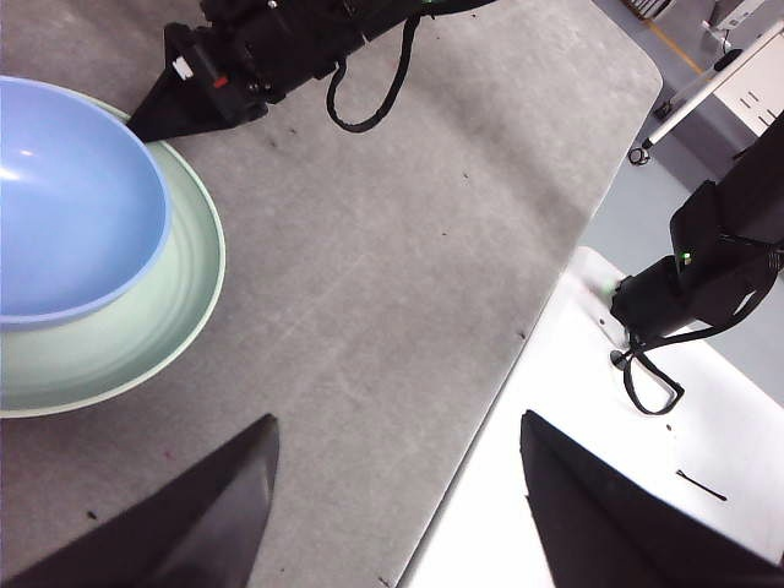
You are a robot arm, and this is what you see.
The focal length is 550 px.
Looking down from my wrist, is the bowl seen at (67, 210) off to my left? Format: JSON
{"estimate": true}
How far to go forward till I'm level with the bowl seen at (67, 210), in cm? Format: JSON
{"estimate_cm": 20.2}
